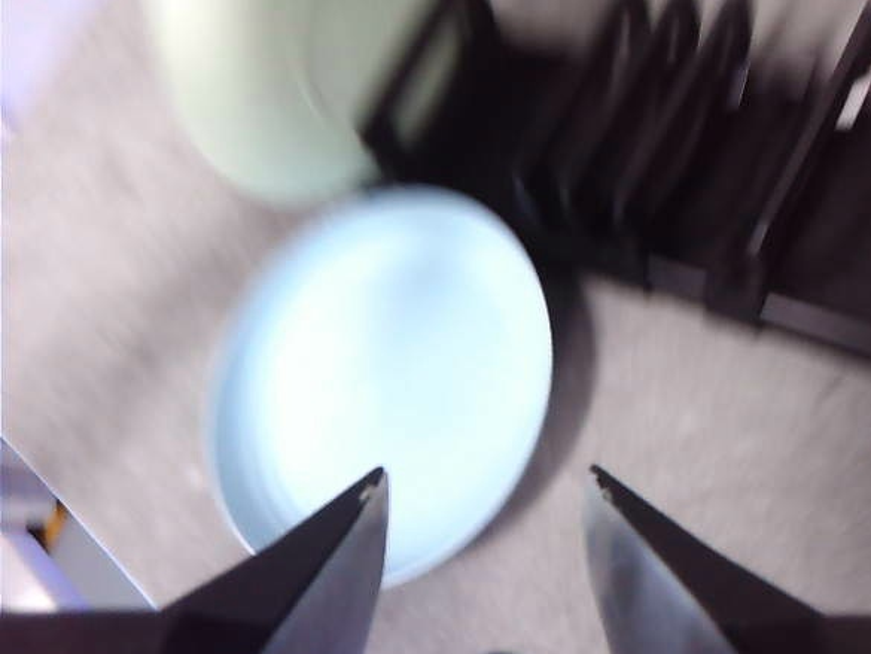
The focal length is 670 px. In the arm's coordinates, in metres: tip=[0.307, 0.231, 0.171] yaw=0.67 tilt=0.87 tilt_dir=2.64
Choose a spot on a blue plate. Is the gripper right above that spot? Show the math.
Blue plate: pixel (387, 371)
Going straight down, the gripper lands at: (651, 566)
Offset right in the image ≈ -0.129 m
Offset up in the image ≈ 0.104 m
Image right, in the arm's axes = (cos(yaw), sin(yaw)) = (cos(0.67), sin(0.67)) = (0.784, 0.621)
Image up, in the arm's axes = (-sin(yaw), cos(yaw)) = (-0.621, 0.784)
Move = offset right × image right + offset up × image up = -0.129 × (0.784, 0.621) + 0.104 × (-0.621, 0.784) = (-0.166, 0.001) m
Goal = tip + move = (0.307, 0.231) + (-0.166, 0.001) = (0.141, 0.232) m
Distance to move = √((-0.166)² + 0.001²) = 0.166 m
Lined up (within 0.02 m)? 0.166 ≥ 0.02, so no
